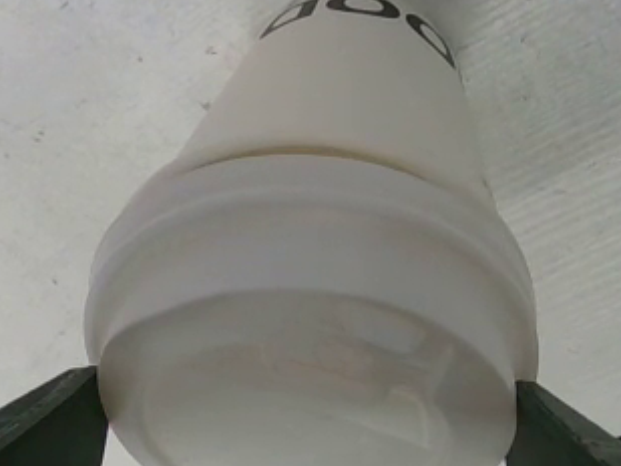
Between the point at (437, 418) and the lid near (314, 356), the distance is 2.6 centimetres.
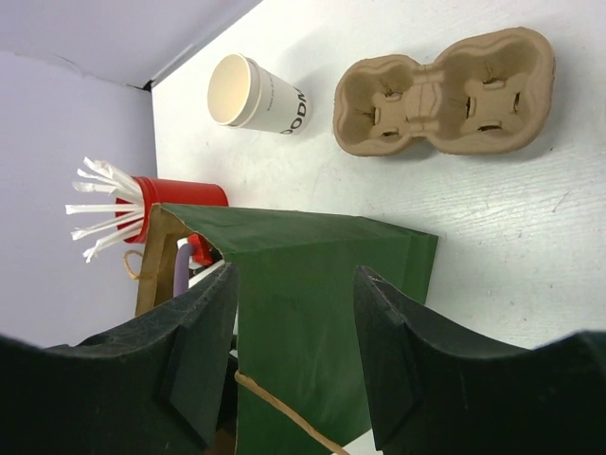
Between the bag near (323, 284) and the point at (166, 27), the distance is 67.0 centimetres.
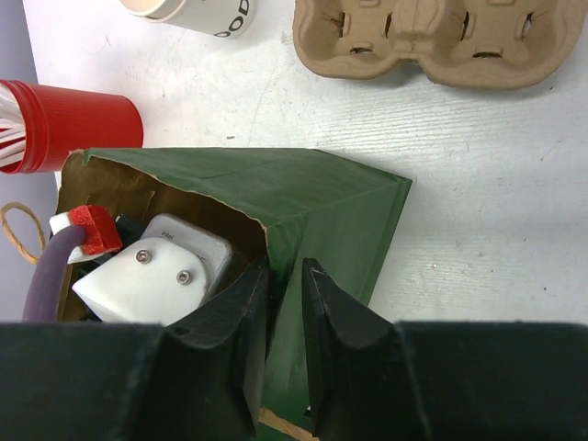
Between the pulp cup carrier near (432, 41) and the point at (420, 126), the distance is 7.9 centimetres.
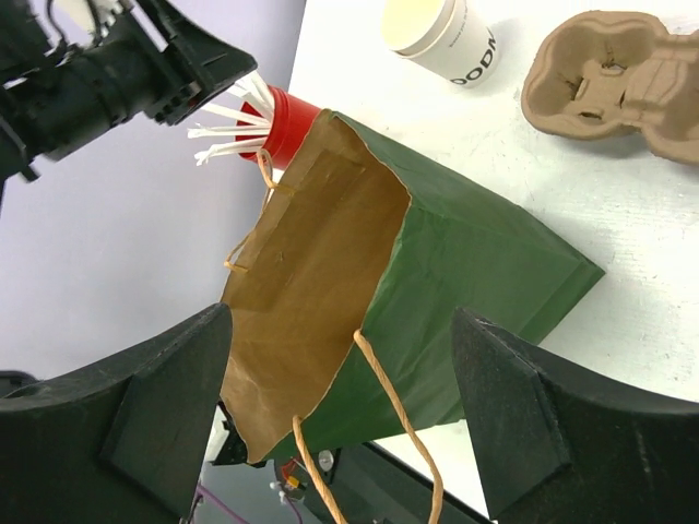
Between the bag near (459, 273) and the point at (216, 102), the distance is 70.0 centimetres.
